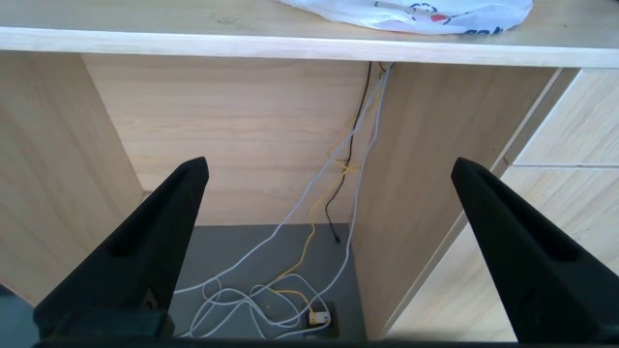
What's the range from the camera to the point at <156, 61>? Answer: Roughly 734mm
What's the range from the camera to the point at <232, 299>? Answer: Roughly 1055mm
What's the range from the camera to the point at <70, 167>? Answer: Roughly 674mm
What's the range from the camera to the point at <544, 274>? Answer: Roughly 82mm
